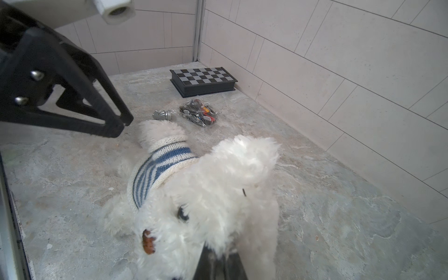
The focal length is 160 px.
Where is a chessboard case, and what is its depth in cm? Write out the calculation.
Position in the image: (199, 81)
Opposite edges: (173, 84), (237, 80)
Size in pixels = √((237 - 173)² + (84 - 80)²) = 64 px
Real size ≈ 25.7 cm
Distance = focal length × real size / size in pixels = 160 × 25.7 / 64 = 64.2 cm
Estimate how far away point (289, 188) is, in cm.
41.1
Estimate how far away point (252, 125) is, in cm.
55.2
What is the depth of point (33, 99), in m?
0.12
